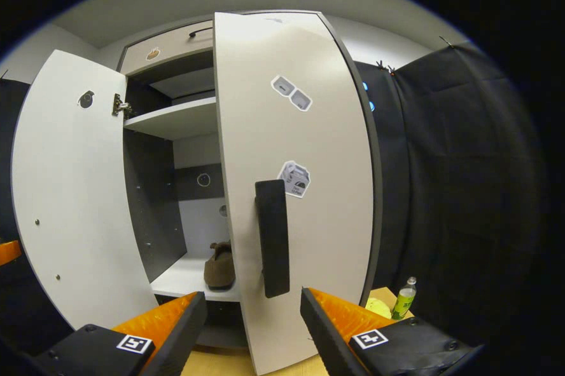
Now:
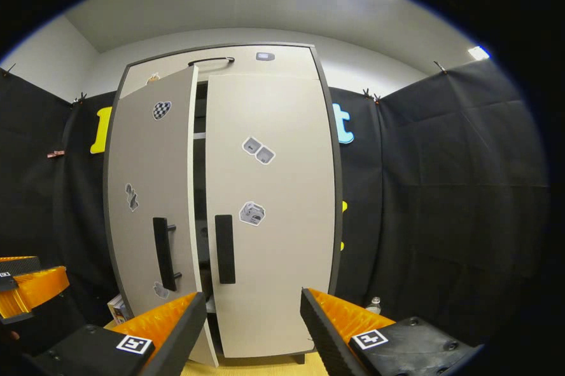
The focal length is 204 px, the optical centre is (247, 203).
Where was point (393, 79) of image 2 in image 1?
[403, 54]
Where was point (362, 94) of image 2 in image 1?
[377, 65]
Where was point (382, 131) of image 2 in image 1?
[401, 101]
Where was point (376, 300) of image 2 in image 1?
[412, 280]
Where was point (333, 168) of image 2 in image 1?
[366, 128]
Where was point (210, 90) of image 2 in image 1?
[218, 55]
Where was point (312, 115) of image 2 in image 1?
[334, 73]
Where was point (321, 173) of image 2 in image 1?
[354, 133]
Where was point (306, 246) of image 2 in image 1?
[345, 218]
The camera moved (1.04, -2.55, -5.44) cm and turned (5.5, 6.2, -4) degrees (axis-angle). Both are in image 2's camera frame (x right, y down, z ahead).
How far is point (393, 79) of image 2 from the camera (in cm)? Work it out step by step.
In image 1: (403, 54)
Lens distortion: too large to triangulate
Estimated depth ≈ 104.0 cm
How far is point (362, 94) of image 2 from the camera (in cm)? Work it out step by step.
In image 1: (377, 65)
Lens distortion: too large to triangulate
Estimated depth ≈ 105.2 cm
